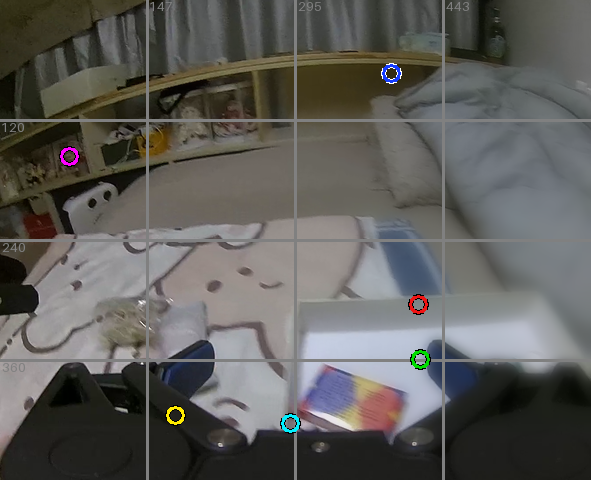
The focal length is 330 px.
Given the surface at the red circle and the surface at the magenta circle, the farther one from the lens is the surface at the magenta circle.
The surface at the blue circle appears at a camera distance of 115.7 centimetres.
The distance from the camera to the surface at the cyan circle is 25.7 centimetres.
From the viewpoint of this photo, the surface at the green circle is 33.3 centimetres away.
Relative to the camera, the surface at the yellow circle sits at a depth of 6.0 centimetres.
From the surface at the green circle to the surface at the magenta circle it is 151.0 centimetres.
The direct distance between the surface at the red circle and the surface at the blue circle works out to 111.8 centimetres.
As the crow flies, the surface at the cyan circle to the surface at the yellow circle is 23.3 centimetres.
